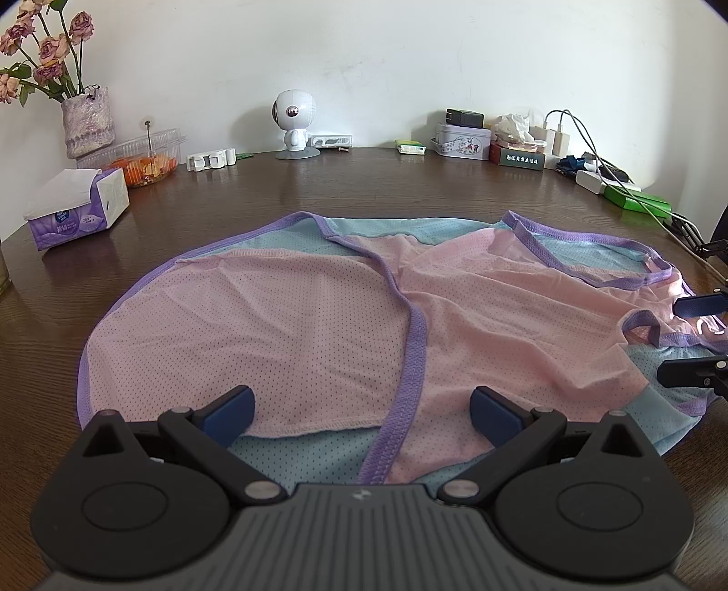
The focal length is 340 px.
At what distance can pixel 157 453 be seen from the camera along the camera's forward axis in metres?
0.07

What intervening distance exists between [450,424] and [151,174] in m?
0.65

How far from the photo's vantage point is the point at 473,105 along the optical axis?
608 mm

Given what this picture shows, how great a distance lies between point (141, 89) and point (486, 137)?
0.78 metres

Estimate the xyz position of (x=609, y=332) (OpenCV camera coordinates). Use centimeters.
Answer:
(16.9, 1.7, 19.0)

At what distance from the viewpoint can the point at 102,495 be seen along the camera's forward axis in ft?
0.14

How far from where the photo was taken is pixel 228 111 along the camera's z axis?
603 mm

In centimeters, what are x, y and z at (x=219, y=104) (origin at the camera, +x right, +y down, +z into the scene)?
(-31.4, -44.0, 59.2)

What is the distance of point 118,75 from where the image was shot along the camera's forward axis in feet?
1.64

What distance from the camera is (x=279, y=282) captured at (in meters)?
0.24

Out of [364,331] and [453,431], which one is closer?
[453,431]

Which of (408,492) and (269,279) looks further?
(269,279)

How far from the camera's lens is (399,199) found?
38.6 centimetres

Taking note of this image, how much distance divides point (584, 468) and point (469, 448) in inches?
3.36

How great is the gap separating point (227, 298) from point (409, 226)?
17.3 centimetres

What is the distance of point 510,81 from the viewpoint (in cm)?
56.5

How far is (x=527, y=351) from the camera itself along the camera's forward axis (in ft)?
0.56

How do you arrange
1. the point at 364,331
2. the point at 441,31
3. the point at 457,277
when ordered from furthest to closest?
the point at 441,31, the point at 457,277, the point at 364,331

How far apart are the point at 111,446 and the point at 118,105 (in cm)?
88.2

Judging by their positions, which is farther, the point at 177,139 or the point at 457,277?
the point at 177,139

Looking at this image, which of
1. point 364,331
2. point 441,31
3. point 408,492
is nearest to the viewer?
point 408,492

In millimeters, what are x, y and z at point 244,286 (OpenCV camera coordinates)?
(-86, -15, 234)

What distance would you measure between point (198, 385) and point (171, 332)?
0.182ft
